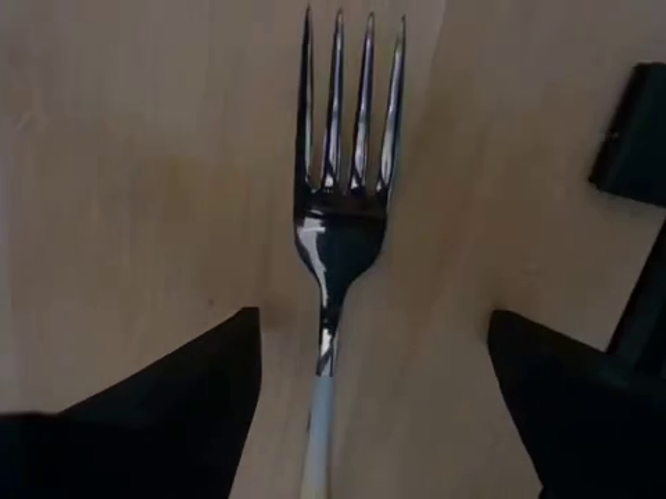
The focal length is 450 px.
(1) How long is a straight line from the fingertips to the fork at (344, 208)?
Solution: Around 3.2 cm, I'd say.
